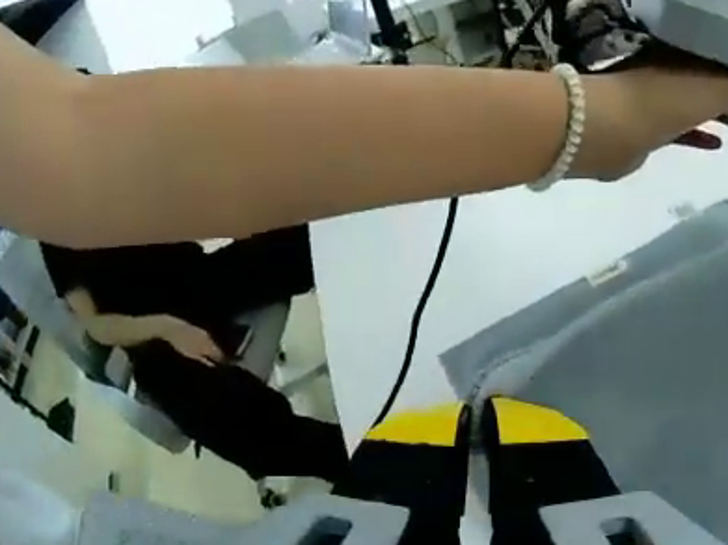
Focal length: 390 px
Tell me how far it is between the spot at 395,82 and the spot at 479,49. (in millimeters) Answer: ~2828 mm.
How far is it from the spot at 650,199 over to the spot at 168,348 (millimeters)? Answer: ~843 mm.
Nearer to camera: the spot at 574,199, or the spot at 265,82? Answer: The spot at 265,82.
How far does the spot at 574,199 sit from the spot at 721,229 (millimeters)? Answer: ~162 mm.
From where this photo was taken, how far away is the spot at 650,199 (millimeters)? Answer: ~317 mm.
What is the depth value of the spot at 479,49 (millimeters)? Answer: ~2399 mm.
